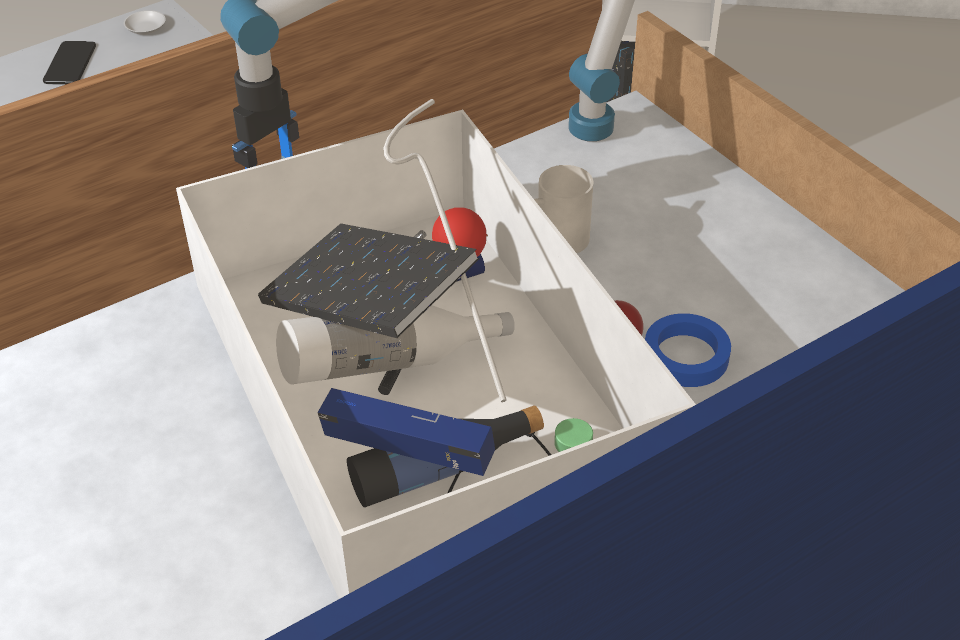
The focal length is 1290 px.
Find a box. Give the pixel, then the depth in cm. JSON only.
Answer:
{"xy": [407, 431], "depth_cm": 141.7}

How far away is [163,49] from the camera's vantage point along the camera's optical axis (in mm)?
2777

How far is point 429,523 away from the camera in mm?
1293

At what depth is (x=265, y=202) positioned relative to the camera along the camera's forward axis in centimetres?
170.8

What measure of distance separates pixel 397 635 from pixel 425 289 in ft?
2.270

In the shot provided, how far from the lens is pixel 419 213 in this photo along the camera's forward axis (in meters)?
1.839

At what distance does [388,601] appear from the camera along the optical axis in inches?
31.50

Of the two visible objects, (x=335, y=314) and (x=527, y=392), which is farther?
(x=527, y=392)

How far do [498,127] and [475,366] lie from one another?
62.6 cm

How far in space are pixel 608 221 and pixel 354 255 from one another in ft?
1.421

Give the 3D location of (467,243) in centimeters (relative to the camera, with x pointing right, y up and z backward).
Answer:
(-1.6, 10.0, -168.1)

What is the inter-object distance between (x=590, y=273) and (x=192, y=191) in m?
0.526

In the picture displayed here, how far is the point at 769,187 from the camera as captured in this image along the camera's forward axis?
189.5 cm

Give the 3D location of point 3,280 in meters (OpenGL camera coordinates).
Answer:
(-0.651, 0.054, -1.760)

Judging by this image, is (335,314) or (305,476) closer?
(305,476)

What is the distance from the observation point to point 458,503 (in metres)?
1.293

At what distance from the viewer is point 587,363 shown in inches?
63.13

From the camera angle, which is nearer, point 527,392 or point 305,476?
point 305,476
